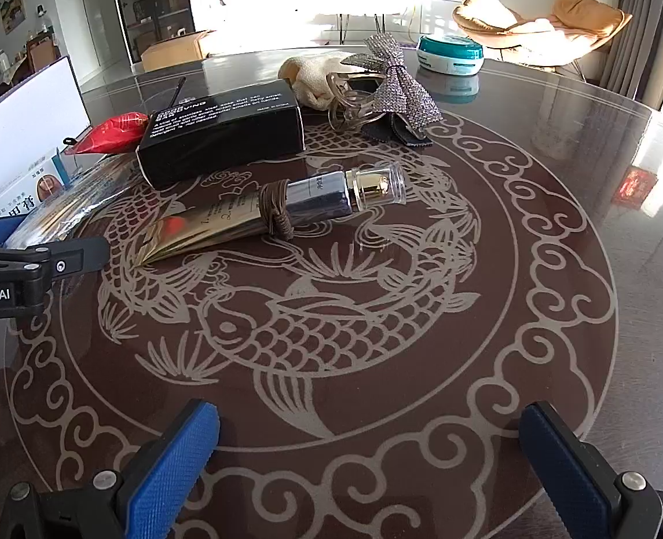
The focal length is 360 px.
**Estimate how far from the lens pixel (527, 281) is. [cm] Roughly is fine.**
Approximately 14 centimetres.

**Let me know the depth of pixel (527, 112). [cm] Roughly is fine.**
Approximately 26 centimetres.

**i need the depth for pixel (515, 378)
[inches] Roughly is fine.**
Approximately 4 inches.

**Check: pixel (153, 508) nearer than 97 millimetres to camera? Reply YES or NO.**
YES.

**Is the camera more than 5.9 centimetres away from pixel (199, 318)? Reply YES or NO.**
YES.

